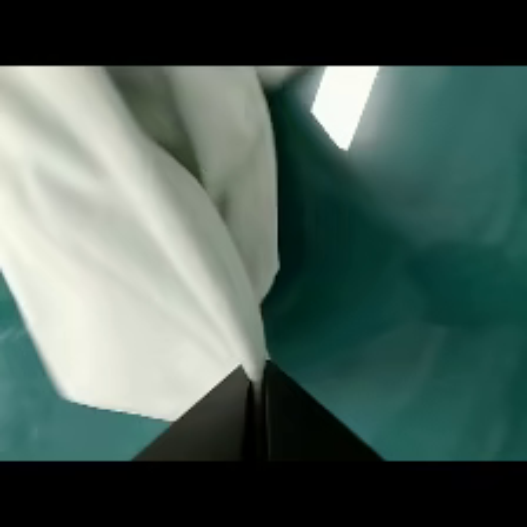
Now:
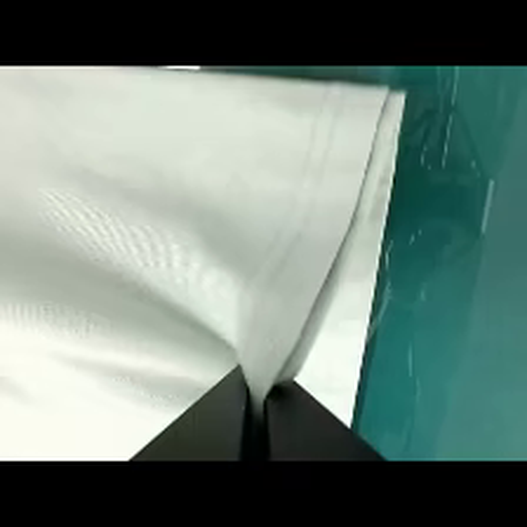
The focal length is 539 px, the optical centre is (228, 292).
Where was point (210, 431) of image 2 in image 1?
on the gripper
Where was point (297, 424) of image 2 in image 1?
on the gripper
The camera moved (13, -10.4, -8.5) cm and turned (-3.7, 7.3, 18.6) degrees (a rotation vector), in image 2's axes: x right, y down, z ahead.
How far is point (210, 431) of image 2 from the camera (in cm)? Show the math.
In image 1: it moves with the camera, so can't triangulate
Depth by eye ≈ 11.9 cm
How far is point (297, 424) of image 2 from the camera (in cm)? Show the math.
In image 1: it moves with the camera, so can't triangulate
Depth by eye ≈ 12.2 cm
